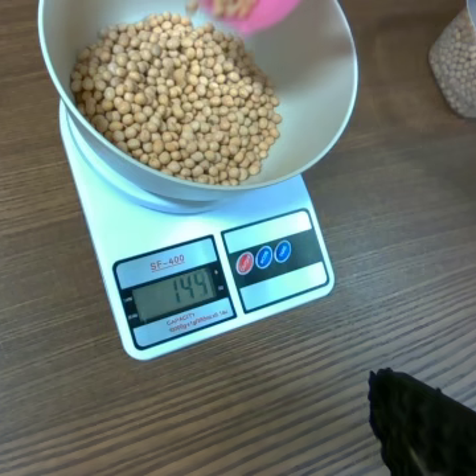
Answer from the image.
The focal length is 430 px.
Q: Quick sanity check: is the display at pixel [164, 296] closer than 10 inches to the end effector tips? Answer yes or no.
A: Yes.
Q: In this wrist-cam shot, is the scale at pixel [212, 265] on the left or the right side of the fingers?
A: My answer: right.
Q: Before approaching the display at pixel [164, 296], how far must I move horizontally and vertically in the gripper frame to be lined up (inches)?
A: Go 0.4 inches left and 3.0 inches down.
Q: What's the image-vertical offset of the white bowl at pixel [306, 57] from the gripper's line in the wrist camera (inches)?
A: 2.2 inches up relative to the gripper axis.
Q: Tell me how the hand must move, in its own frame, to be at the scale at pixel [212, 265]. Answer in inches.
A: Shift 0.8 inches right, 2.5 inches down and 6.6 inches forward.
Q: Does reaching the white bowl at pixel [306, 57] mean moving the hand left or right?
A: From what I can see, right.
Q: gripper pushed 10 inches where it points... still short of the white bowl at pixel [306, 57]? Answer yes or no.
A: No.
